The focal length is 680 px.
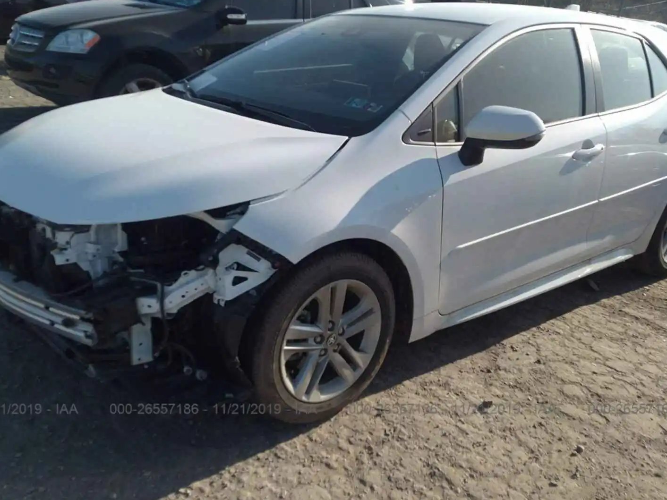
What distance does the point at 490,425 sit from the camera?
3104mm

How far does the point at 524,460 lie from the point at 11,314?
235 cm

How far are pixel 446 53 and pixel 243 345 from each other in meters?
1.74

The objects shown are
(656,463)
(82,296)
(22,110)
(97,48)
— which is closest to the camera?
(82,296)

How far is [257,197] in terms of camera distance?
2.59 meters

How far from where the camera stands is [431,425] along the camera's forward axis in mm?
3061

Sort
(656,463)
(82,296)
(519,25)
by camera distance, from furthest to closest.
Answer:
1. (519,25)
2. (656,463)
3. (82,296)

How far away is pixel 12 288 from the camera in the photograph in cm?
271

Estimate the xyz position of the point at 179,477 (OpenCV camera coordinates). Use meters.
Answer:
(-0.59, 0.87, 2.61)

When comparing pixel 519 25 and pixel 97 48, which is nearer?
pixel 519 25

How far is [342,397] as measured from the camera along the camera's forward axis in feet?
9.80

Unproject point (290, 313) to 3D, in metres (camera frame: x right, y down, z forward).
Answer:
(-0.17, 0.25, 2.63)

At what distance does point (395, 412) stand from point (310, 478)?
0.61 m

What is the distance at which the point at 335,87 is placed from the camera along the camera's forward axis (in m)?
3.37

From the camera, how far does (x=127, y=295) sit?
2.46 m

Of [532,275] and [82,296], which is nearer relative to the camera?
[82,296]

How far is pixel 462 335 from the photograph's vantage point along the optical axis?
3.87 meters

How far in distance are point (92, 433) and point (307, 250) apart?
1177 mm

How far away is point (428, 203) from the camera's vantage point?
9.68ft

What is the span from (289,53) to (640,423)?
265 centimetres

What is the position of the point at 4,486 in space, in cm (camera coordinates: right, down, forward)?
(-119, 85, 247)

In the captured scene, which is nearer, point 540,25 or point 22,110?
point 540,25

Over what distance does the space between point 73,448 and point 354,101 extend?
1.94 meters
